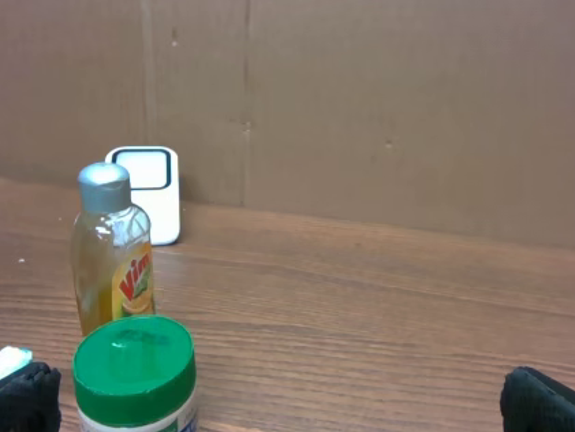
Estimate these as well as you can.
the ribbed green screw lid located at x=135, y=354 measured width: 63 millimetres.
